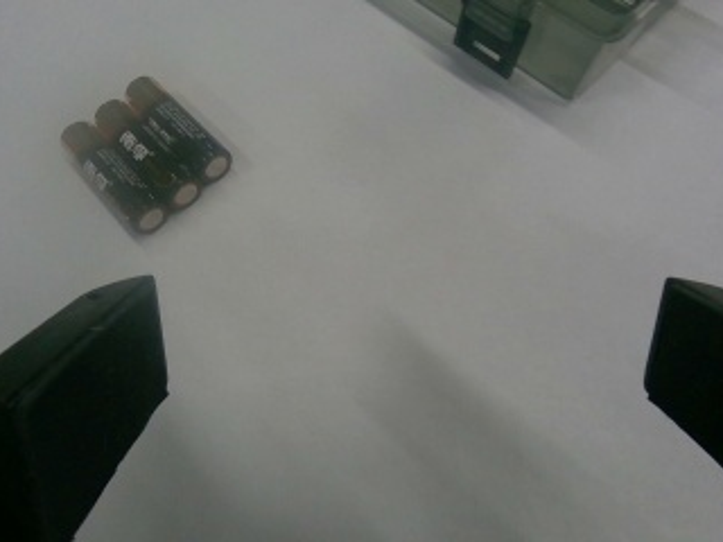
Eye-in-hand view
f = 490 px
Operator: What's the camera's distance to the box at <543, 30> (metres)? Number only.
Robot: 0.170
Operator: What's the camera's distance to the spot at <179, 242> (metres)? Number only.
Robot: 0.172
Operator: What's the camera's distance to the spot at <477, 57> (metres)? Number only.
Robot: 0.192
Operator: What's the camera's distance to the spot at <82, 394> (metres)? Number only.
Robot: 0.066
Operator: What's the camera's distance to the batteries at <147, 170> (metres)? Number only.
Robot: 0.167
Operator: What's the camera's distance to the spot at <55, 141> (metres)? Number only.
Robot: 0.189
